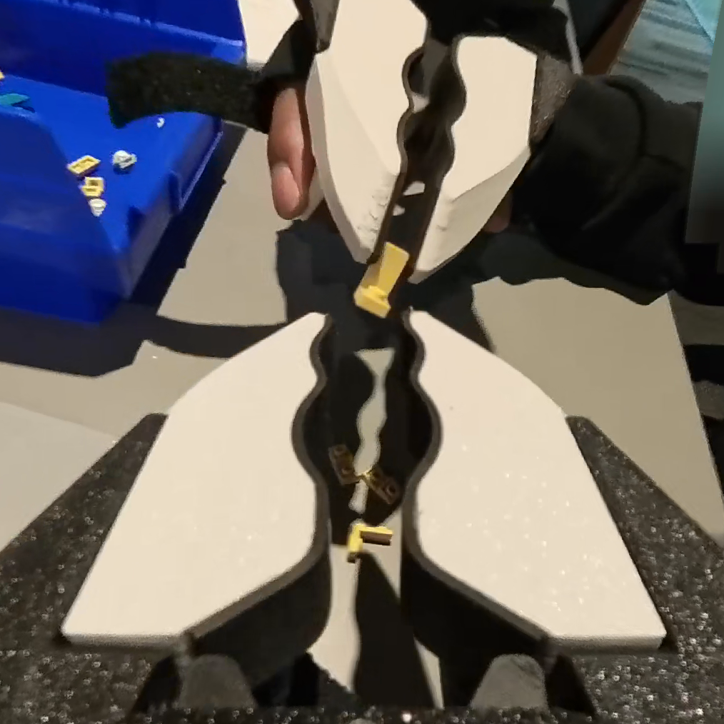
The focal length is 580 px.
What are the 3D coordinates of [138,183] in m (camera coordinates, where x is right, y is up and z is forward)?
(-0.092, 0.074, 0.241)

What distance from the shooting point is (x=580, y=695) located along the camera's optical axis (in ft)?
0.190

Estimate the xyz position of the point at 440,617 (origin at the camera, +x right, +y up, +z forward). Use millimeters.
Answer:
(10, -31, 69)

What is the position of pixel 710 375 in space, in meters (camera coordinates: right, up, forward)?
(0.251, -0.010, 0.409)

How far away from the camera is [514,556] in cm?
7.1

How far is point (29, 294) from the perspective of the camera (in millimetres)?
242

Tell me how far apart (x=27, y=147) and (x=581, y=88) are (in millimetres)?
265

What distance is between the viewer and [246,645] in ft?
0.222

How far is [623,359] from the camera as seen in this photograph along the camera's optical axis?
0.990 ft

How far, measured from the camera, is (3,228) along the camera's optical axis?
0.689ft

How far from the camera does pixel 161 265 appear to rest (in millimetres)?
285

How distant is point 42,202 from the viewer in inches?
7.72

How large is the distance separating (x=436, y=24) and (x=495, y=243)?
0.175 metres

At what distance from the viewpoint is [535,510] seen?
0.252 ft
